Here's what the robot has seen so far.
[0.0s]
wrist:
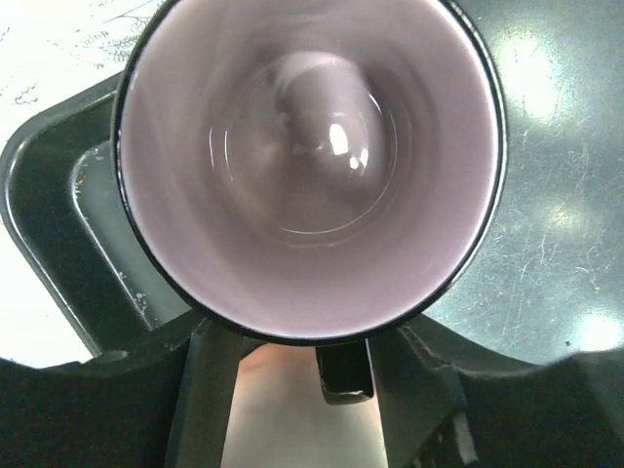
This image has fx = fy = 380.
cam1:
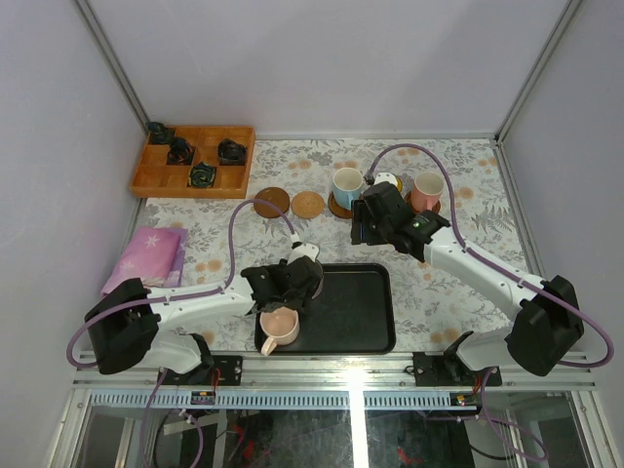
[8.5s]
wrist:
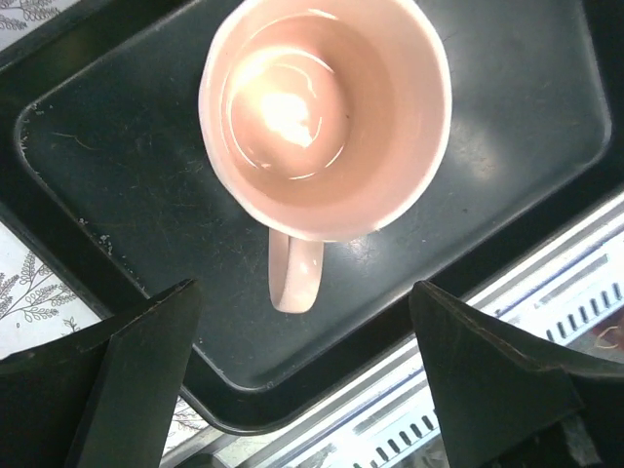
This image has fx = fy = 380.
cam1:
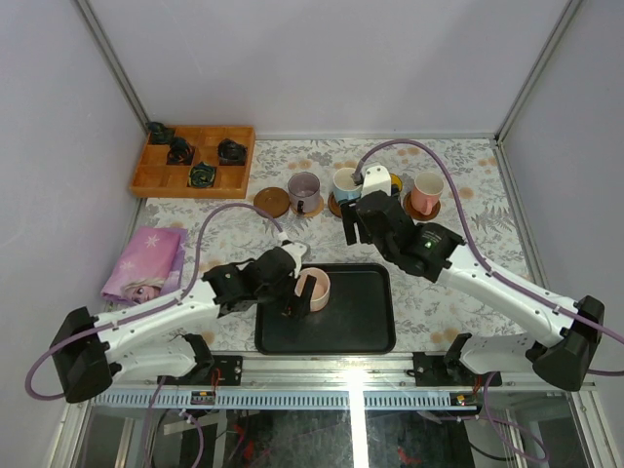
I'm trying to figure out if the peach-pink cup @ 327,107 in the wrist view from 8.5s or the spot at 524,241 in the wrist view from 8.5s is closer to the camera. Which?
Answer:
the peach-pink cup @ 327,107 in the wrist view from 8.5s
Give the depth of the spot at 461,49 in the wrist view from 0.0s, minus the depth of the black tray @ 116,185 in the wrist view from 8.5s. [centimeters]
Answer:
-11.7 centimetres
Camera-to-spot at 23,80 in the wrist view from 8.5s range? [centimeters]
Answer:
approximately 16.5 centimetres
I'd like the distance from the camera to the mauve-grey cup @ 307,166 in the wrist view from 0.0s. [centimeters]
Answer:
approximately 14.4 centimetres
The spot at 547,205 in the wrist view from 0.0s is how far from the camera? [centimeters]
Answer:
approximately 17.6 centimetres
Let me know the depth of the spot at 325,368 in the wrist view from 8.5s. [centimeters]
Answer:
approximately 25.0 centimetres
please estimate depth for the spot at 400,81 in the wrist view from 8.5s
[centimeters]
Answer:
approximately 14.8 centimetres
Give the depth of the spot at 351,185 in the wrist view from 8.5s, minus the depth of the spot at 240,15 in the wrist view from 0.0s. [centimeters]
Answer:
8.0 centimetres
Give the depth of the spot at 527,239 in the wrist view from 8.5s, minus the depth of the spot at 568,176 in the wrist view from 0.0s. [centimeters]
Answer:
7.7 centimetres
